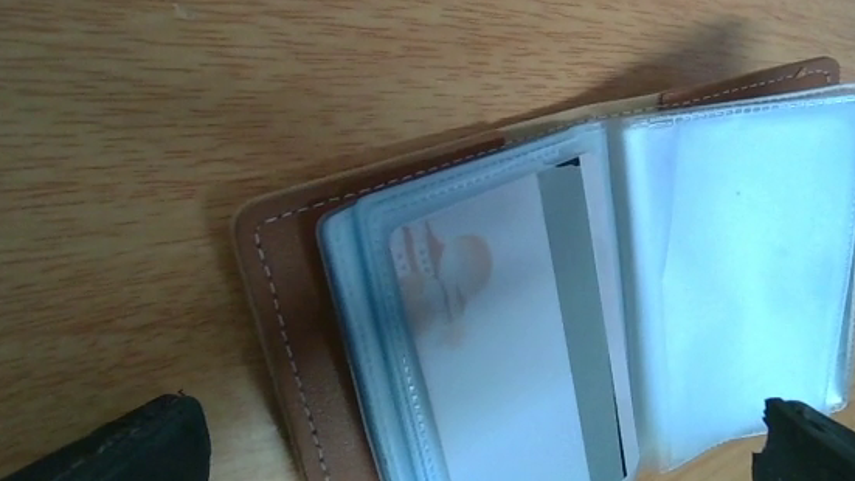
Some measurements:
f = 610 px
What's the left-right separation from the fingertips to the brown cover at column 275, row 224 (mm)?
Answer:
Roughly 34 mm left.
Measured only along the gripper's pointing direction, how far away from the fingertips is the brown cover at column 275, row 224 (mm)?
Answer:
Still 18 mm.
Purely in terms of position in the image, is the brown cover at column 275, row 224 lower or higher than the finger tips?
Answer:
The brown cover at column 275, row 224 is higher in the image.
